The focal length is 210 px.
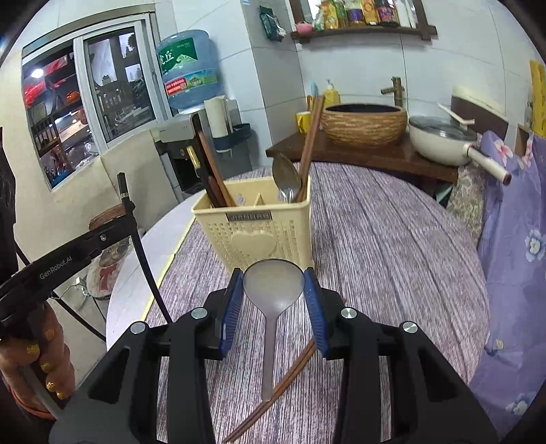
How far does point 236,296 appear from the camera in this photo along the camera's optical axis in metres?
0.101

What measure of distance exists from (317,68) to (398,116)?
58.9 cm

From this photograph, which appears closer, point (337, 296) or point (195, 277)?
point (337, 296)

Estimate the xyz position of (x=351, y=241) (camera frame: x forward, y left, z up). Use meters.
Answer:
(0.354, -0.138, -0.037)

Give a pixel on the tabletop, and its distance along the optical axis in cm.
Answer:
(392, 239), 33.3 cm

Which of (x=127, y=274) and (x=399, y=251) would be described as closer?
(x=399, y=251)

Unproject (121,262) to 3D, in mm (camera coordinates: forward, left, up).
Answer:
(587, 535, -149)

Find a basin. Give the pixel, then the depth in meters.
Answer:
(365, 125), 0.612 meters

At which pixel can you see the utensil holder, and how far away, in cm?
[254,224], 23.1 cm

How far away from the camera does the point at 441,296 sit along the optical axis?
22.0 cm

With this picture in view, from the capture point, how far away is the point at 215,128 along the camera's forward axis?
0.758 meters

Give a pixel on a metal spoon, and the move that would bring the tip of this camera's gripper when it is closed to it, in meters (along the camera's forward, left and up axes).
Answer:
(286, 178), offset (0.119, -0.014, 0.087)

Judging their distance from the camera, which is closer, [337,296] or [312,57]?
[337,296]

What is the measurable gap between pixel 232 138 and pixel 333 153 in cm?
40.3

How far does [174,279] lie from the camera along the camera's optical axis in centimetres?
35.4

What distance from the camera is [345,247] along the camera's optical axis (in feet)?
1.134

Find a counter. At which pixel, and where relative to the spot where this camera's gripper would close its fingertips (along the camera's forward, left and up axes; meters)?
[375,155], offset (0.504, -0.347, 0.257)

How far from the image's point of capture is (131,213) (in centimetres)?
14.9

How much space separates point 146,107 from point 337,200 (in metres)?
1.052

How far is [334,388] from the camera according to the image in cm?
17.3

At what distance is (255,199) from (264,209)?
0.078 m

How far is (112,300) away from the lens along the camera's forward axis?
32.4 cm
